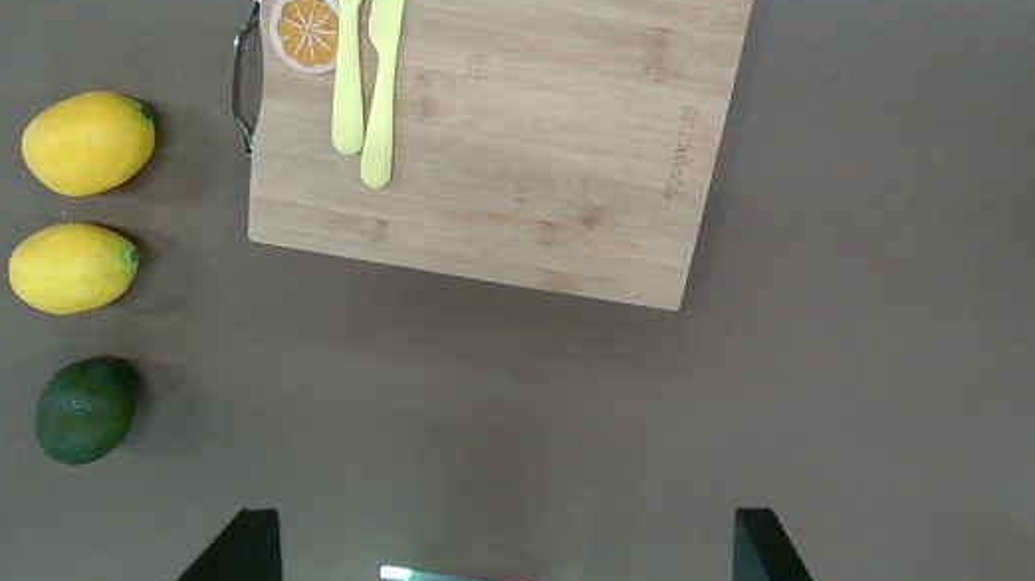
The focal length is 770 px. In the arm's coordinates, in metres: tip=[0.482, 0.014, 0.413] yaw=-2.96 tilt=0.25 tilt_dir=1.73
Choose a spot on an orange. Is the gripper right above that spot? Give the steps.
Orange: pixel (306, 12)
Going straight down, the gripper lands at: (545, 132)
Gap right in the picture ≈ -0.157 m
Gap up in the picture ≈ 0.085 m
Picture right, in the arm's axes = (cos(yaw), sin(yaw)) = (cos(-2.96), sin(-2.96)) = (-0.984, -0.181)
Picture up, in the arm's axes = (-sin(yaw), cos(yaw)) = (0.181, -0.984)
Move = gap right × picture right + gap up × picture up = -0.157 × (-0.984, -0.181) + 0.085 × (0.181, -0.984) = (0.170, -0.055) m
New position = tip + move = (0.482, 0.014) + (0.170, -0.055) = (0.652, -0.041) m
Distance to move = √(0.170² + (-0.055)²) = 0.179 m
Lined up (within 0.02 m)? 0.179 ≥ 0.02, so no
